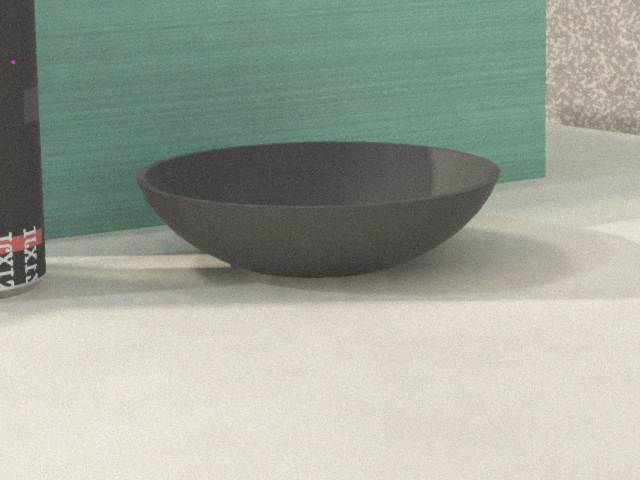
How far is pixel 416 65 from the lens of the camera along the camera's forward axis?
948mm

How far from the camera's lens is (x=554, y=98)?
3672 mm

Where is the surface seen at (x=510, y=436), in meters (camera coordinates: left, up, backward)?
(-0.052, -0.054, -0.618)

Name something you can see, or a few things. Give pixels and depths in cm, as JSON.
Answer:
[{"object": "bowl", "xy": [318, 183], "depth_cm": 88.7}]

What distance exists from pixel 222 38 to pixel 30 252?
15.5 cm

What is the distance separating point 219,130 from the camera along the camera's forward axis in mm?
908

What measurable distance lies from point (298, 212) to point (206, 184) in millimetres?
111

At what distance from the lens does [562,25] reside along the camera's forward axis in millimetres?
3637

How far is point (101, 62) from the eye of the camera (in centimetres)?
87.8

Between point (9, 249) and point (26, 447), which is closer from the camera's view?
point (26, 447)

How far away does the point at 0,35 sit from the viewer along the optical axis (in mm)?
764

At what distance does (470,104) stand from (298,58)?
0.09 m

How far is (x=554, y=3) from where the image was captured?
11.942 ft

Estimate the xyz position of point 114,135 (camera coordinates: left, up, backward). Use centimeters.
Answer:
(8.1, 4.1, -88.6)

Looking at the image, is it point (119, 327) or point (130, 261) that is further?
point (130, 261)

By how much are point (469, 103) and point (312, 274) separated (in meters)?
0.19

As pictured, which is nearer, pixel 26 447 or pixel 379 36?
pixel 26 447

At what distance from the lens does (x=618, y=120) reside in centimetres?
360.0
